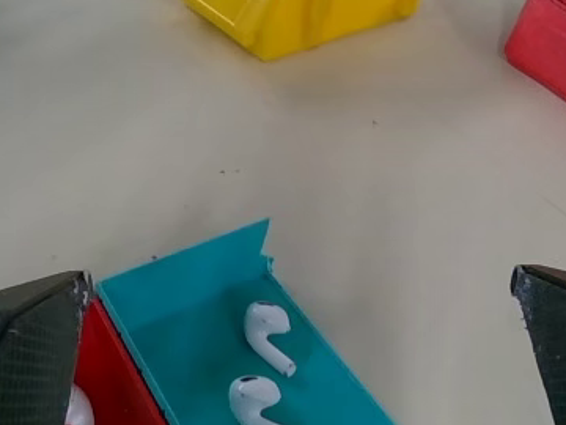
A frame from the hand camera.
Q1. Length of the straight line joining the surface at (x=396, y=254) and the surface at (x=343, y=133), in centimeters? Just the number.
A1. 9.6

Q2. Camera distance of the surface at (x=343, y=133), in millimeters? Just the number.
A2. 360

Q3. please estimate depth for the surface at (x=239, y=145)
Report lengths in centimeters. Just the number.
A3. 33.2

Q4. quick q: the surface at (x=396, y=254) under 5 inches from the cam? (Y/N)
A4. N.

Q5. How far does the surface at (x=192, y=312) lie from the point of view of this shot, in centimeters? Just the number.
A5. 24.2

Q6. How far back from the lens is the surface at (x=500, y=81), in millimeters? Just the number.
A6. 422

